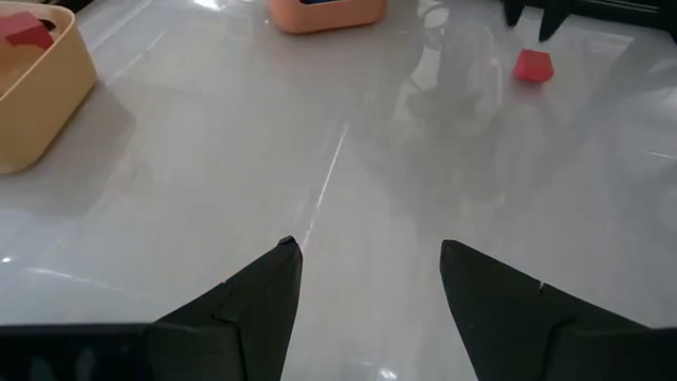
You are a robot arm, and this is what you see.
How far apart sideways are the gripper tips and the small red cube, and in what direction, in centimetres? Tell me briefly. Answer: 19.3 cm right, roughly.
